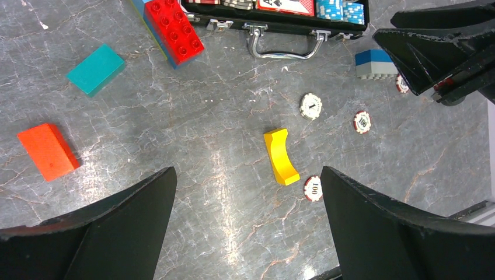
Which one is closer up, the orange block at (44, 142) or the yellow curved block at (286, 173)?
The orange block.
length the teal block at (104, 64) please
2.0 in.
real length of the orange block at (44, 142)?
2.0 in.
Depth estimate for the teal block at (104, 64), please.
10.0 in.
